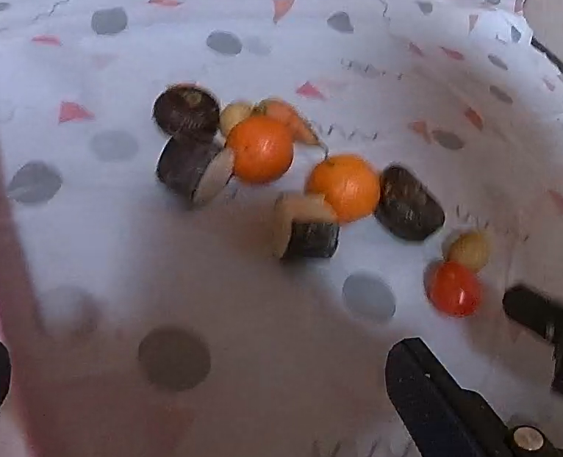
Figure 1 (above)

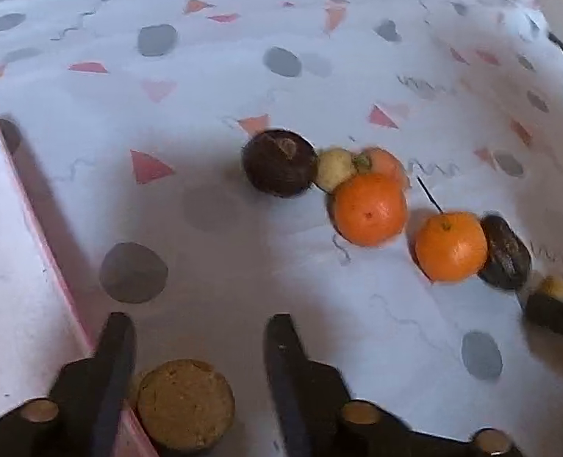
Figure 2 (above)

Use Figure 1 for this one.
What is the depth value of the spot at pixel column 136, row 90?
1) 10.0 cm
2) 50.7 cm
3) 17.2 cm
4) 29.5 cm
4)
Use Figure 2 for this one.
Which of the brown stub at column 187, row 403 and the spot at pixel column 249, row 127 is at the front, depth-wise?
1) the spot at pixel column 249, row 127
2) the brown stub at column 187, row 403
2)
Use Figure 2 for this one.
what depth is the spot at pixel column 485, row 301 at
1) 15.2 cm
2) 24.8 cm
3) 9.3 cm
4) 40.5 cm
2)
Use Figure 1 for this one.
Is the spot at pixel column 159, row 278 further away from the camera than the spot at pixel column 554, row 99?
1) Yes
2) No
2)
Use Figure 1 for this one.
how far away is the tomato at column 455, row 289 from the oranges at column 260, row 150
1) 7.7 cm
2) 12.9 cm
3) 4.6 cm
2)
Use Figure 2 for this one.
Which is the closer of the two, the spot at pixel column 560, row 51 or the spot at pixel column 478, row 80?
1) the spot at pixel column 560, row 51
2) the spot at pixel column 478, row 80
2)
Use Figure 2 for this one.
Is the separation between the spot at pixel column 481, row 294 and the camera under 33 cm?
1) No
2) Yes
2)
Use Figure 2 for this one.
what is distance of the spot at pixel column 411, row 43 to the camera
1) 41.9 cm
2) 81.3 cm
1)
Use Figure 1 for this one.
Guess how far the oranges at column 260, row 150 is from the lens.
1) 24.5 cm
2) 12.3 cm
1)
